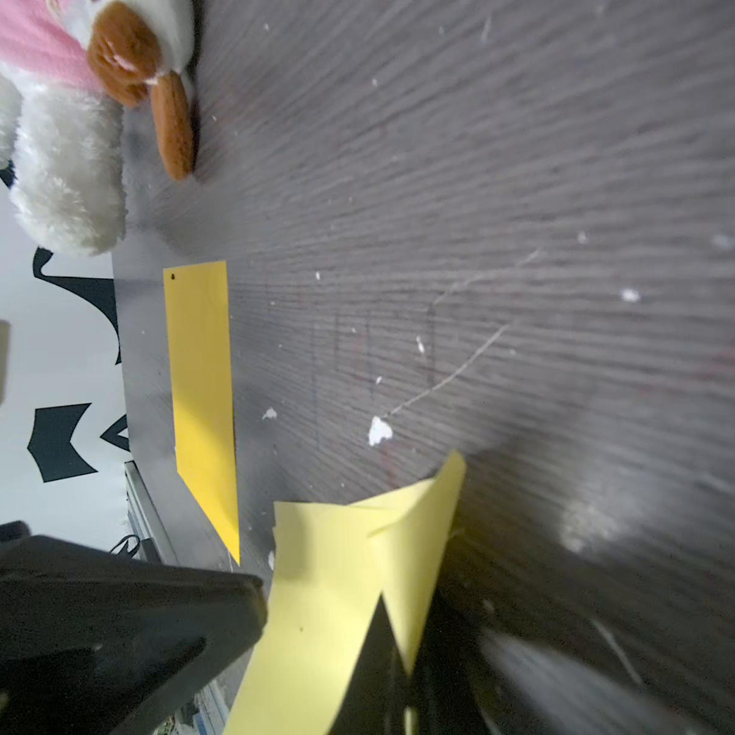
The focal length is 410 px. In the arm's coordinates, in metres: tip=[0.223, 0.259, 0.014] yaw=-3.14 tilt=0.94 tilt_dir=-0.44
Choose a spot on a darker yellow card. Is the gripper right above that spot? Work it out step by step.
Darker yellow card: at (204, 381)
Where the gripper would land: (430, 600)
Offset right in the picture ~ -0.189 m
Offset up in the picture ~ 0.028 m
Picture right, in the arm's axes = (cos(yaw), sin(yaw)) = (cos(-3.14), sin(-3.14)) = (-1.000, -0.002)
Picture up, in the arm's axes = (-sin(yaw), cos(yaw)) = (0.002, -1.000)
Move = offset right * picture right + offset up * picture up = -0.189 * (-1.000, -0.002) + 0.028 * (0.002, -1.000) = (0.189, -0.028) m
Target = tip + move = (0.223, 0.259) + (0.189, -0.028) = (0.412, 0.231) m
Distance to move = sqrt(0.189**2 + (-0.028)**2) = 0.191 m
Lined up (within 0.02 m)? 0.191 >= 0.02, so no
